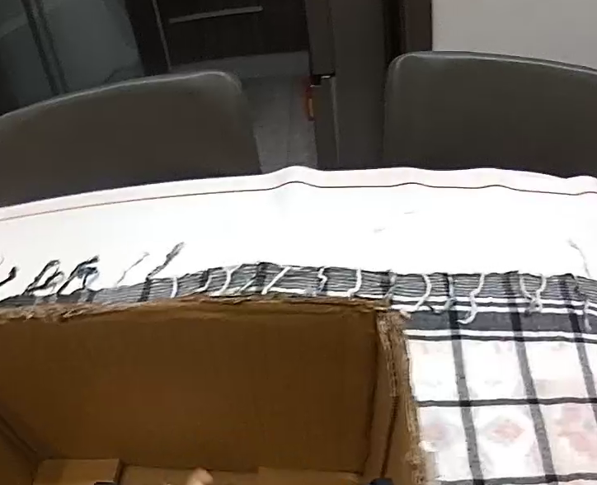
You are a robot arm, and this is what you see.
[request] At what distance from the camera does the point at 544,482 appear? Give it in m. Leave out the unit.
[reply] 0.267
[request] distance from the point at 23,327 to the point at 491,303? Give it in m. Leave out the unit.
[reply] 0.338
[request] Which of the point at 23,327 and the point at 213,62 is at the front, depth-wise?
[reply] point at 23,327
